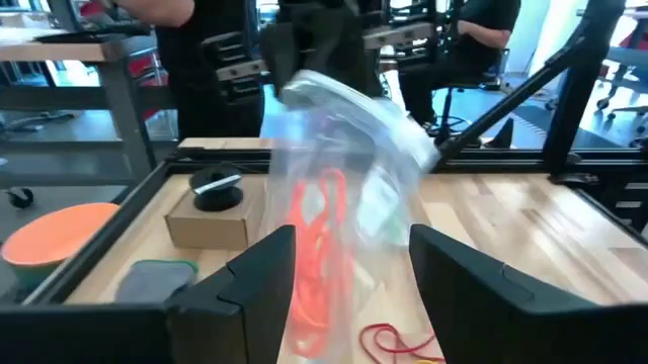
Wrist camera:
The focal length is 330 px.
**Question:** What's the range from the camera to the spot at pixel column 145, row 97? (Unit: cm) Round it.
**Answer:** 116 cm

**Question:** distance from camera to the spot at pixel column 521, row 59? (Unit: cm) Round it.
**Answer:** 388 cm

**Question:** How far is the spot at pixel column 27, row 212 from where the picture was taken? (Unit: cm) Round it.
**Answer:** 194 cm

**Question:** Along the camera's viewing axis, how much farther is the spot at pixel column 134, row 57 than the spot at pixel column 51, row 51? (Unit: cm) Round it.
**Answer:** 14 cm

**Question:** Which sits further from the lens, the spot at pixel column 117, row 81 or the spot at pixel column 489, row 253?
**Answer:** the spot at pixel column 117, row 81

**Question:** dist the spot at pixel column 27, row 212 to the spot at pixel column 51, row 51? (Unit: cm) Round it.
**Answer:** 152 cm

